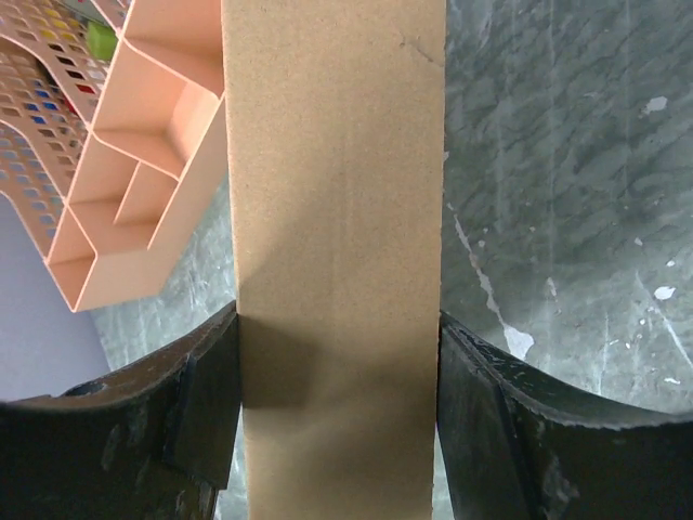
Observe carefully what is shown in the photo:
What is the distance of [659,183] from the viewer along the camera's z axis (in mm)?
210

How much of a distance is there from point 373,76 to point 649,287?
0.195 m

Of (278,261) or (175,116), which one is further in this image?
(175,116)

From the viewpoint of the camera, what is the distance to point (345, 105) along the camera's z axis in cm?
11.5

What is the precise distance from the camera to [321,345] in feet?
0.411

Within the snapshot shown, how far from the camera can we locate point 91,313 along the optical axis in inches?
22.05

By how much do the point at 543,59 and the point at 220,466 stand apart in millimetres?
247

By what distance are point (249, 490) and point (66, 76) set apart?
0.391 metres

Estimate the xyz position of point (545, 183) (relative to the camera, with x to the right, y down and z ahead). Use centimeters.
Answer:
(11.3, -4.5, 23.8)

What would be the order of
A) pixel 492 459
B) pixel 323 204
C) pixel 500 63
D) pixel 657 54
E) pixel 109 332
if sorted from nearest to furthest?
pixel 492 459 → pixel 323 204 → pixel 657 54 → pixel 500 63 → pixel 109 332

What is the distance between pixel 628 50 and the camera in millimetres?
209

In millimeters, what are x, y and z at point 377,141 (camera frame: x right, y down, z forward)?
(9, -33, 116)

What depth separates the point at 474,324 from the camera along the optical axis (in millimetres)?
273

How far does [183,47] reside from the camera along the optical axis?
1.052 ft

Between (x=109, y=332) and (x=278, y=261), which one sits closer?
(x=278, y=261)

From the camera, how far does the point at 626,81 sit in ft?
0.692

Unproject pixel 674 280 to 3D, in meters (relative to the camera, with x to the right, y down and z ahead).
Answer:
(0.167, 0.009, 0.212)

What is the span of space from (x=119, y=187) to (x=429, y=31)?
0.362 m

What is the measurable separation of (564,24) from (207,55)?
0.257 meters

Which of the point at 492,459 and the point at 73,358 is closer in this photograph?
the point at 492,459

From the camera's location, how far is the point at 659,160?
208 mm

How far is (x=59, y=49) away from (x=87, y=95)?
7.7 centimetres

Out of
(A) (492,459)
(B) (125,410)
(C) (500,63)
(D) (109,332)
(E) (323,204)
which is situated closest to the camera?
(B) (125,410)
